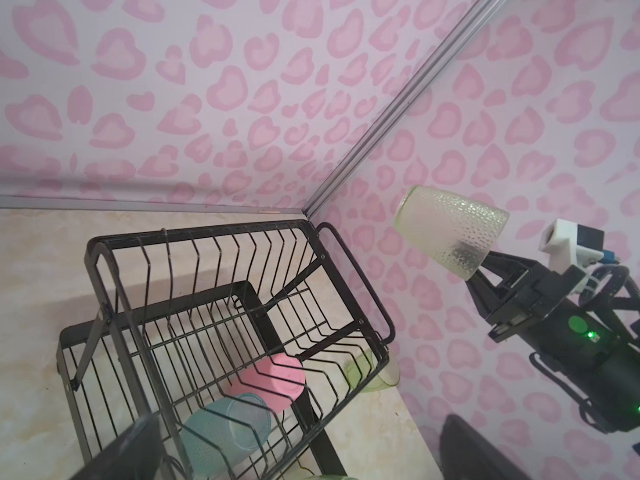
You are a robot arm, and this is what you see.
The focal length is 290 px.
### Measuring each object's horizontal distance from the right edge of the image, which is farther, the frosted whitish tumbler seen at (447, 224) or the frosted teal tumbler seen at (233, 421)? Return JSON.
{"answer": "the frosted teal tumbler"}

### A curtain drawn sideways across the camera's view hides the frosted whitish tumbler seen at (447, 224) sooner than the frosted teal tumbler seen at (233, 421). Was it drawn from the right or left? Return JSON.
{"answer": "right"}

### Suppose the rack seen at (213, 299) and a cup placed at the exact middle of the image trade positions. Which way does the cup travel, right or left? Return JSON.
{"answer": "left"}

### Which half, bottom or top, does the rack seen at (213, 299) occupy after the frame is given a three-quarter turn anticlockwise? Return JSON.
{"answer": "top"}

